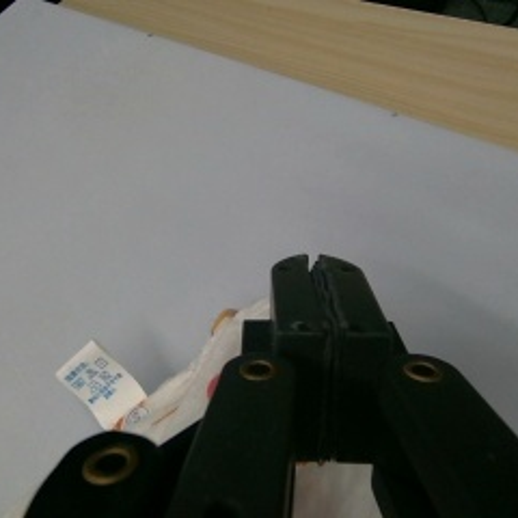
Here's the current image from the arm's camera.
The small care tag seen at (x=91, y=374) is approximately 1.9 centimetres in width.
